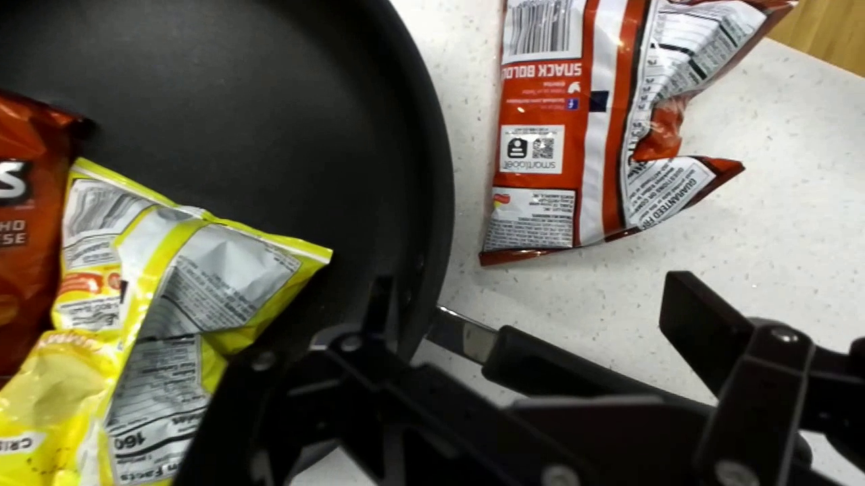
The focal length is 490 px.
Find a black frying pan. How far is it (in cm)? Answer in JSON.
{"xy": [259, 102], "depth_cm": 25.1}
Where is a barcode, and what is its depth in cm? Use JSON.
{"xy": [551, 21], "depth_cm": 23.1}
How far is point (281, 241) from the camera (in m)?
0.26
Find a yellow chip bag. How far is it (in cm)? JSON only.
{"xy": [181, 279], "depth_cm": 21.1}
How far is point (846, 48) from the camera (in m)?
1.23
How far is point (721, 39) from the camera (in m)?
0.21
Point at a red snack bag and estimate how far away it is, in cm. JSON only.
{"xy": [611, 59], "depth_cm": 21.9}
